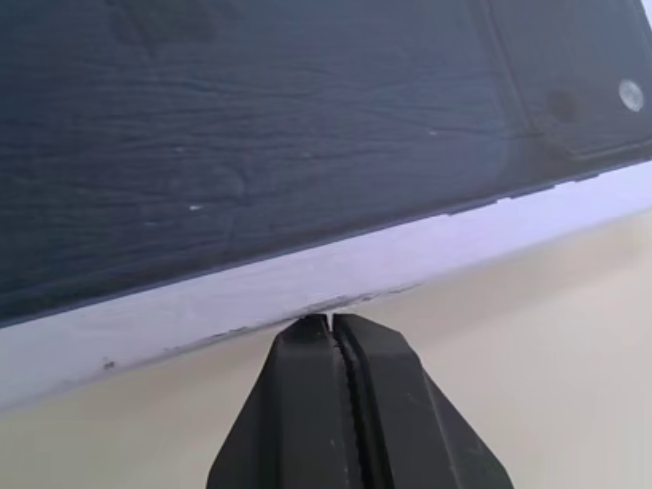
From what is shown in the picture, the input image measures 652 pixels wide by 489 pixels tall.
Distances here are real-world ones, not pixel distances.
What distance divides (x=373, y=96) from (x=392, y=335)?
0.041 metres

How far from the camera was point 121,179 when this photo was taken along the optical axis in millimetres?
84

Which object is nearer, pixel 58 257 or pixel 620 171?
pixel 58 257

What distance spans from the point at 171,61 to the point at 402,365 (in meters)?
0.054

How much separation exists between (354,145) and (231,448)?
54 mm

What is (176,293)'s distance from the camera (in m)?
0.085

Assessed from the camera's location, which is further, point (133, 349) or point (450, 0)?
point (450, 0)

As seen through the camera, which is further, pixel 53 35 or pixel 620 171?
pixel 620 171

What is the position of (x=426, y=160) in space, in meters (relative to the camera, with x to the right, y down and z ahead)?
(0.017, -0.014, 0.109)

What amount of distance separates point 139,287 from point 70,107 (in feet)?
0.086

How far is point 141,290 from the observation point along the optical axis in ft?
0.270

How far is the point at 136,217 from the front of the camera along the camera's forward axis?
0.084m

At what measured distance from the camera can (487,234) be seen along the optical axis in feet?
0.368

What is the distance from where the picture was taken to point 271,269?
9.2 centimetres

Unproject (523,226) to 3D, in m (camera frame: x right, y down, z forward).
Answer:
(0.035, -0.003, 0.116)

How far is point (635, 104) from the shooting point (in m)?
0.139

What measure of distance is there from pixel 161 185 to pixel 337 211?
0.090 ft

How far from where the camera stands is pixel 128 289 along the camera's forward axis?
8.2 centimetres

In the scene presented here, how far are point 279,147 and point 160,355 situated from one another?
0.036 m

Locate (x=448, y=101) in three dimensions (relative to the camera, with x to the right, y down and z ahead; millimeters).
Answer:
(21, -25, 114)

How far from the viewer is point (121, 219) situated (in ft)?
0.272
